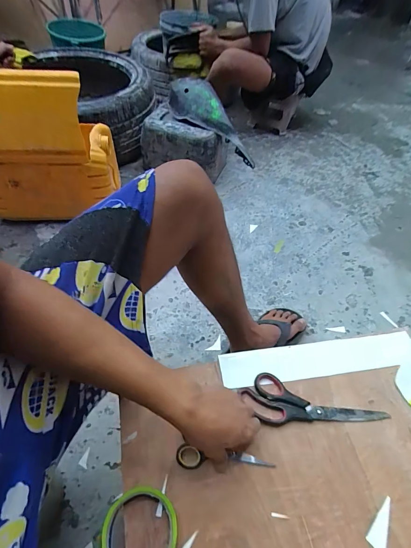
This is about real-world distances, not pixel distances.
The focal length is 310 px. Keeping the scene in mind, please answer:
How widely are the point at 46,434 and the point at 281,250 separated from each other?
0.859 m

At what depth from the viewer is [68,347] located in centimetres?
29.6

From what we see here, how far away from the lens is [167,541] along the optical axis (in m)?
0.376

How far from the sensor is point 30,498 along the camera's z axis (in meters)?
0.307

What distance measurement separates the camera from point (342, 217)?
45.35 inches

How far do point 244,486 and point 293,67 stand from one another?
59.97 inches

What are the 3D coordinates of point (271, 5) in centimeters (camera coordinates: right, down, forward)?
(28.2, -114.5, 130.3)

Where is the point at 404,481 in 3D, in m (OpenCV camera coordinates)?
(0.283, 0.295, 0.434)

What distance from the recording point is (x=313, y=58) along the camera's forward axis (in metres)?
1.334

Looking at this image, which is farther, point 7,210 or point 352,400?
point 7,210

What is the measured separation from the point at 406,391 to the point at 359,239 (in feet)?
2.276

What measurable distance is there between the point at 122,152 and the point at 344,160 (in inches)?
39.25

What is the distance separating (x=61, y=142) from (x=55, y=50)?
89.8cm

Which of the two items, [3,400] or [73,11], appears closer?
[3,400]

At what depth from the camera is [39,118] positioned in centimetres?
80.5

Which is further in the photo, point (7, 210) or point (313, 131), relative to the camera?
point (313, 131)

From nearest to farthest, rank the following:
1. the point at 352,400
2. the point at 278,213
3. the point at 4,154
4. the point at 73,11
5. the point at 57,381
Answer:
1. the point at 57,381
2. the point at 352,400
3. the point at 4,154
4. the point at 278,213
5. the point at 73,11

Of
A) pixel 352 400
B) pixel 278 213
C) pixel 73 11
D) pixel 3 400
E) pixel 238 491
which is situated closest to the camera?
pixel 3 400

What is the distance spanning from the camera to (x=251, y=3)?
133.2 centimetres

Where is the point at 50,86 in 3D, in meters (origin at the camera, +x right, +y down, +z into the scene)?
(-0.379, -0.460, 0.747)

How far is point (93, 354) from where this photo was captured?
30.5cm

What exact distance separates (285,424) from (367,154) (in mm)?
1430

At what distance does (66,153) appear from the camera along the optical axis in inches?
33.20
